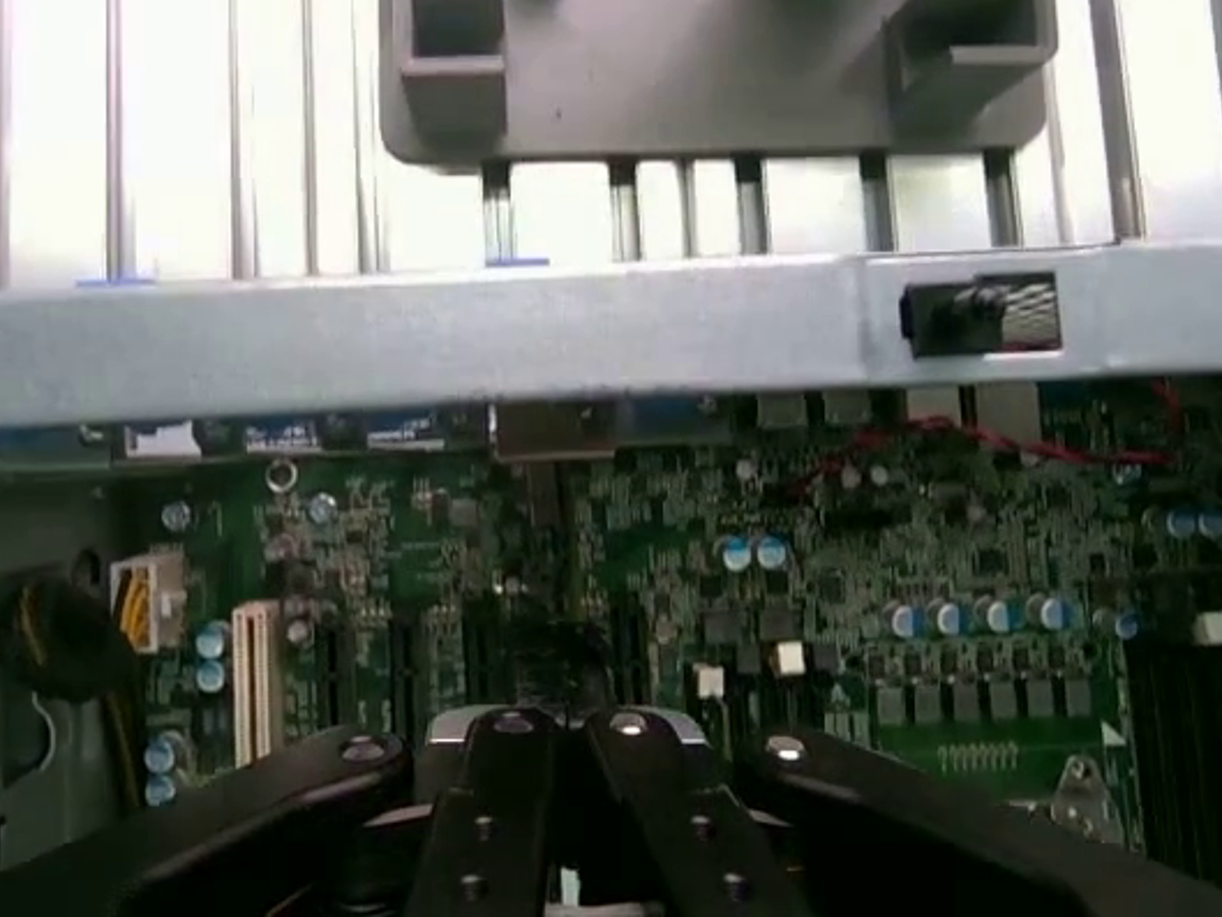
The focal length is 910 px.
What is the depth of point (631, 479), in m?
0.258
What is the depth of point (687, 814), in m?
0.089
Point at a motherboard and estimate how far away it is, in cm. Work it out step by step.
Location: (922, 587)
Edges: (116, 568), (1215, 617)
Span in the image = sqrt((1215 - 116)^2 + (617 - 568)^2) = 1100 px
Actual span ≈ 28.6 cm
Depth = focal length * actual span / span in the image = 910 * 28.6 / 1100 = 23.7 cm
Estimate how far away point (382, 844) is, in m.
0.096
